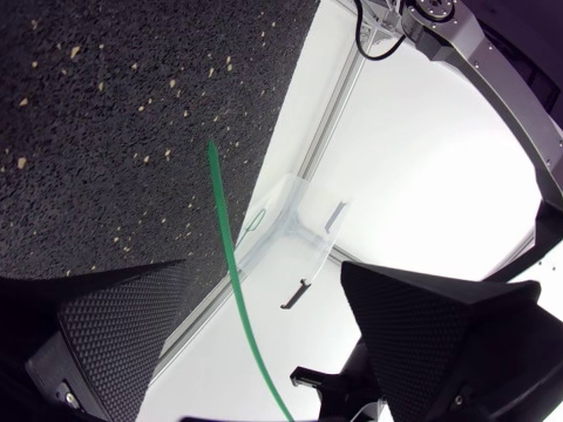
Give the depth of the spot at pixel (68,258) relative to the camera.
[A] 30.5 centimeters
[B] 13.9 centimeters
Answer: B
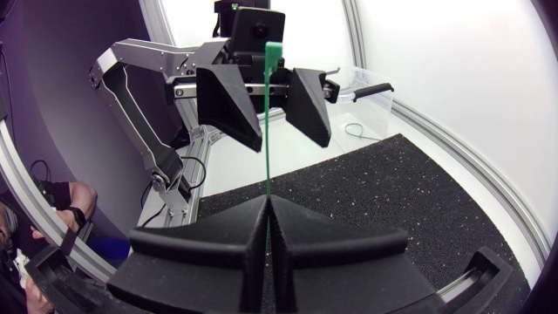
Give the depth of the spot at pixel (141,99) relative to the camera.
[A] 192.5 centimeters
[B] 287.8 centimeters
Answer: A
